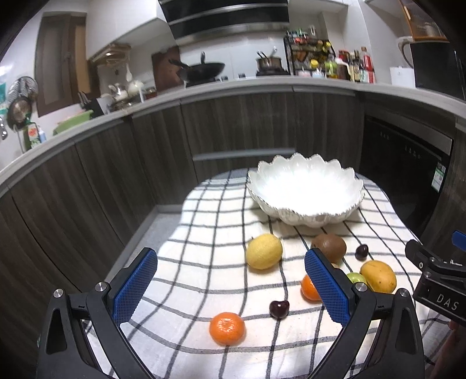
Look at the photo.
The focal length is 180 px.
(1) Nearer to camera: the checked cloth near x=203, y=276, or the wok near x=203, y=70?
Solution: It looks like the checked cloth is nearer.
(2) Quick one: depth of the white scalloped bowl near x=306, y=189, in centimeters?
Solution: I'd estimate 46.0 cm.
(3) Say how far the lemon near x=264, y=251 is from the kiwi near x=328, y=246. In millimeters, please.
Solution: Around 107 mm.
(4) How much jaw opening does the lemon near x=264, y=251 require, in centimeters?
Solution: Somewhere near 6.1 cm.
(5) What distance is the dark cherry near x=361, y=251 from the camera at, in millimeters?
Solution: About 247 mm from the camera.
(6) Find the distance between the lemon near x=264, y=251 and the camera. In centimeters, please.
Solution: The lemon near x=264, y=251 sits about 26.2 cm away.
